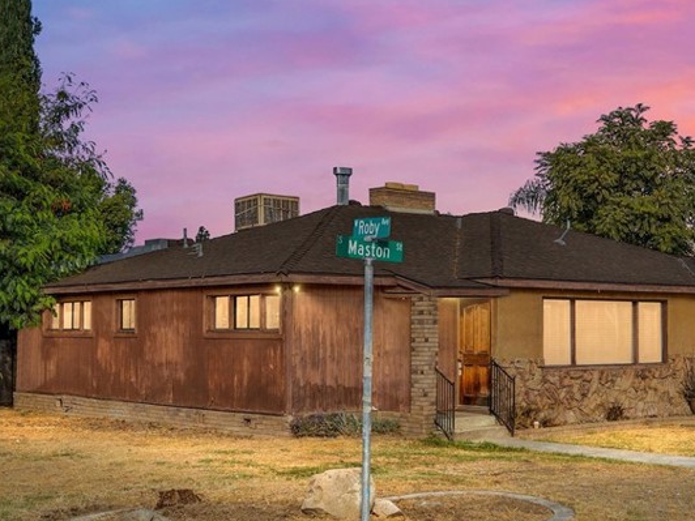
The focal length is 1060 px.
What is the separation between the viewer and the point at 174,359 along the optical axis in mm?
23101

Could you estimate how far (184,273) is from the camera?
2298cm

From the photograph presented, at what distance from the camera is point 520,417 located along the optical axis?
68.9ft

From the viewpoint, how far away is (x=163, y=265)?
24974 millimetres

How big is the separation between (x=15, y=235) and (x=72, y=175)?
4.29 m

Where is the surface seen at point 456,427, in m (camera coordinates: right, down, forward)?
(2.03, 3.11, 19.48)

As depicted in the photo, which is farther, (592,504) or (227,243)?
(227,243)

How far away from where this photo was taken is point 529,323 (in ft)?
70.9

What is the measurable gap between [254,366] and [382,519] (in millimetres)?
10398

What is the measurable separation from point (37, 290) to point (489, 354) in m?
12.0

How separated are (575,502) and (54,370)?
18588mm

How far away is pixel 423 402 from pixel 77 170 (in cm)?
1762

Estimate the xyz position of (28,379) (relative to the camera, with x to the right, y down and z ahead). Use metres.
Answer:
(-8.43, 3.17, 28.60)

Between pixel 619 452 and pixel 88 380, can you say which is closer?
pixel 619 452

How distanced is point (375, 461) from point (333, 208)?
10.0m

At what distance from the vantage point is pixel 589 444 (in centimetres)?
1856

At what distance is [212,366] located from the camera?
2196 centimetres

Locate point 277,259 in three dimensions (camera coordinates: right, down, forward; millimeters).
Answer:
(-1381, -18, 21282)

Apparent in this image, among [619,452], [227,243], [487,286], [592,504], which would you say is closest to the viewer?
[592,504]

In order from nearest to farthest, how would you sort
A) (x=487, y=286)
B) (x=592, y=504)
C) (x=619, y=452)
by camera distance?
1. (x=592, y=504)
2. (x=619, y=452)
3. (x=487, y=286)

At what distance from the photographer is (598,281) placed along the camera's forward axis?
2232 cm

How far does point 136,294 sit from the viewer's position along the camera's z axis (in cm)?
2458

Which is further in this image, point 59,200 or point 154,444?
point 59,200
